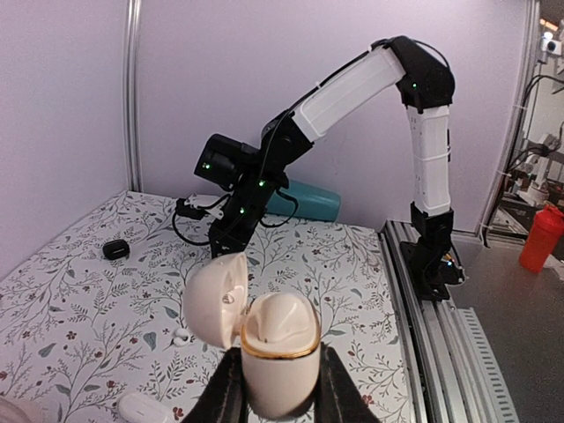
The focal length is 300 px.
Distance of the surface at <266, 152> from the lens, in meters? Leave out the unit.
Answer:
0.412
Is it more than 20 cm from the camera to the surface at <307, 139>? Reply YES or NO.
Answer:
YES
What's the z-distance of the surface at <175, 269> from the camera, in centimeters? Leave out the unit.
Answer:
51.5
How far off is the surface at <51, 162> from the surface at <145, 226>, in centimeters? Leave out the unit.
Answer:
26.0
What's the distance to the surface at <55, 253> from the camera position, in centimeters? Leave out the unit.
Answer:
49.2
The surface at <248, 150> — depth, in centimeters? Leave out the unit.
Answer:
43.4
